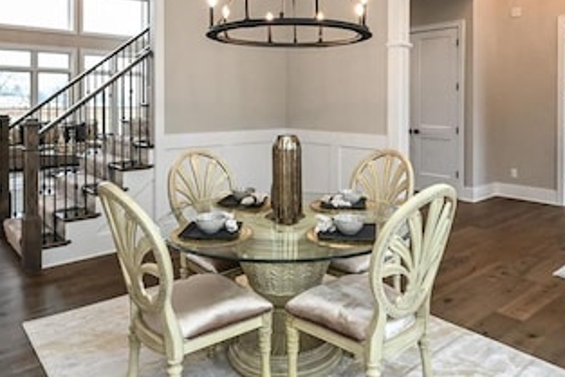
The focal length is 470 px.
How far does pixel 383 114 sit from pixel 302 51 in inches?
52.1

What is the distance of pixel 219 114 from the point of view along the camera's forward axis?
4.74m

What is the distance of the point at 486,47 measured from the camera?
6127 millimetres

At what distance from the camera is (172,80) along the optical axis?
171 inches

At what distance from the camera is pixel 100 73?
9.90 meters

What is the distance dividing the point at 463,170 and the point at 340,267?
4.02m

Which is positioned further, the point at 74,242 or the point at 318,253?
the point at 74,242

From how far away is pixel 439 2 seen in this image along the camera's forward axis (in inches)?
239

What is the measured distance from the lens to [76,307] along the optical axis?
329 cm

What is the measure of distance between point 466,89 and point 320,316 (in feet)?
16.0

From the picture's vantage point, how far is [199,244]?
214 centimetres

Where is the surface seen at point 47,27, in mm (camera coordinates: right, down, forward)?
(-5264, -3663, 10413)

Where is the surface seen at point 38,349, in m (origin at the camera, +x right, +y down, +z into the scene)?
(-1.30, 0.83, 2.78)

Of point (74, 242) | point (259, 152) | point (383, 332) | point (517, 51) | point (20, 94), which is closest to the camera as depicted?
point (383, 332)

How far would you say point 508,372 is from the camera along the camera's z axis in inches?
97.3

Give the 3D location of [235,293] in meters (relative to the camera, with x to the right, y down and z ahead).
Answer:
(-0.20, 0.44, 2.23)

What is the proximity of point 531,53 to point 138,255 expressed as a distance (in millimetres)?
5832

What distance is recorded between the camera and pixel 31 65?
1042cm

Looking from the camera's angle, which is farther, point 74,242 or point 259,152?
point 259,152

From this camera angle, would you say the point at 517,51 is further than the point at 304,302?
Yes

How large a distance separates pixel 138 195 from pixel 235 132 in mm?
1152

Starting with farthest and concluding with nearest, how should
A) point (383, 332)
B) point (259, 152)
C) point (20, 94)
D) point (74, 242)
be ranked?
point (20, 94)
point (259, 152)
point (74, 242)
point (383, 332)

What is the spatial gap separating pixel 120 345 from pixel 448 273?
2.39 m
